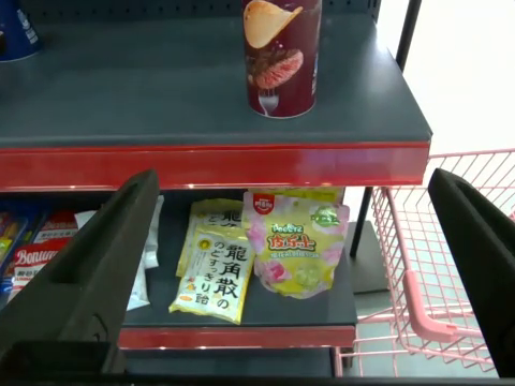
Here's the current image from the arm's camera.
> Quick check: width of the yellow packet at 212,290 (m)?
0.117
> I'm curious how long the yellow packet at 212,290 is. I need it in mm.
177
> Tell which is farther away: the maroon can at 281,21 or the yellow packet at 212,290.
yellow packet
